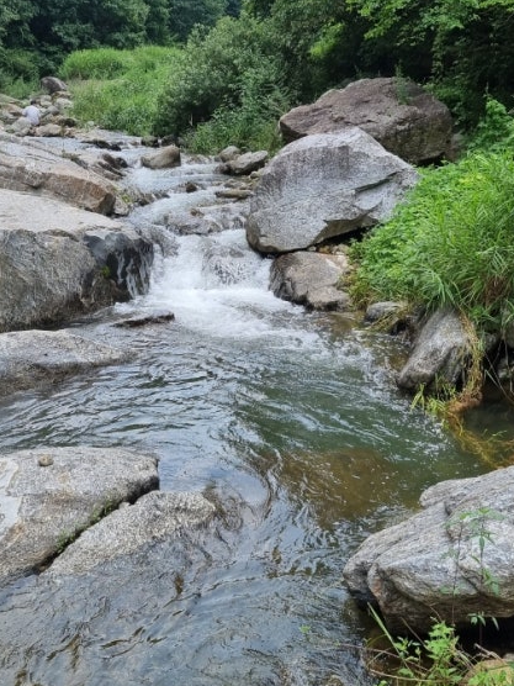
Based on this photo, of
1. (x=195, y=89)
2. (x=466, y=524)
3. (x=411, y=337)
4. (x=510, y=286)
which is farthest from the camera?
(x=195, y=89)

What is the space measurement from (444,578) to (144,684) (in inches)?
55.8

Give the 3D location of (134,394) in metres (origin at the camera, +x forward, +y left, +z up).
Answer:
(6.16, 1.11, -0.46)

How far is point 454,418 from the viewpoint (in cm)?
554

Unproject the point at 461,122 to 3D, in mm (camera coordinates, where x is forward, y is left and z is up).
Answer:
(11007, -3307, 3572)

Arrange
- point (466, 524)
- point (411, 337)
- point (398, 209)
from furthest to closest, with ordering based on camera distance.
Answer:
point (398, 209), point (411, 337), point (466, 524)

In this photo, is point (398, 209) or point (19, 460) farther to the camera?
point (398, 209)

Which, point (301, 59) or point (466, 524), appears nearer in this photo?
point (466, 524)

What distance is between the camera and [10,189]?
9377 millimetres

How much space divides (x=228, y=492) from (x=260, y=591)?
3.33 feet

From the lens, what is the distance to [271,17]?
651 inches

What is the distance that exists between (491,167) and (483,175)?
0.46 ft

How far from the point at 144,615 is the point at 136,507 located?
0.74m

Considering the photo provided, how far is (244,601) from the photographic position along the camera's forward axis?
143 inches

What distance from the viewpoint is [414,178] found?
9371 millimetres

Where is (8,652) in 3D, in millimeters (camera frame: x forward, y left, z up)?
(3177, 1161, -1435)

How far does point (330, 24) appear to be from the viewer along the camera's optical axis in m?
13.6

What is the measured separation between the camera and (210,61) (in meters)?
17.7

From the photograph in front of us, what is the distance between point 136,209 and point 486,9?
602cm

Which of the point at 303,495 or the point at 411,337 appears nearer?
the point at 303,495

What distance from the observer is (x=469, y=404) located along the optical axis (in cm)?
571

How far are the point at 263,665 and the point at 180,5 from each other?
51895mm

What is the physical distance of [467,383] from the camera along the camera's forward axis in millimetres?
5823
